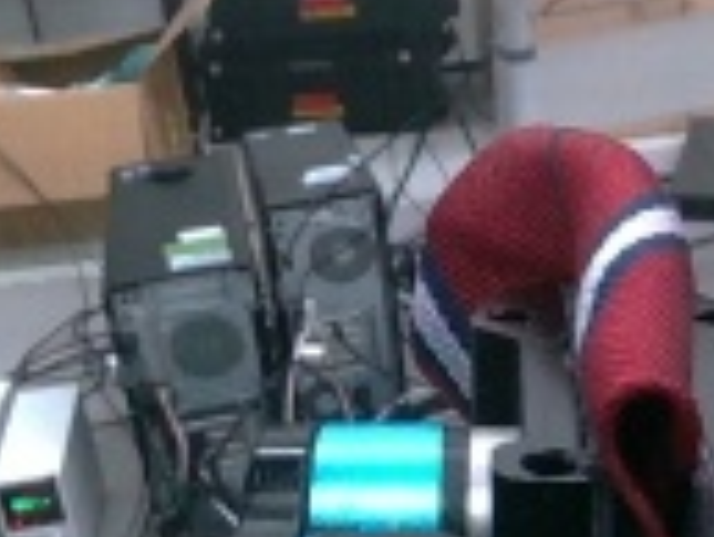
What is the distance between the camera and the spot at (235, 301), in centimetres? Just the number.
133.9
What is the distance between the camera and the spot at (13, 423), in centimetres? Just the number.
149.7
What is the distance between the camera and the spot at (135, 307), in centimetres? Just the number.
132.7
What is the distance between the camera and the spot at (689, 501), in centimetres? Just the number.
8.6
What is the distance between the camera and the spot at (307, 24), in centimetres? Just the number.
259.3
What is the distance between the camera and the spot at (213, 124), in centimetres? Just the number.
266.7
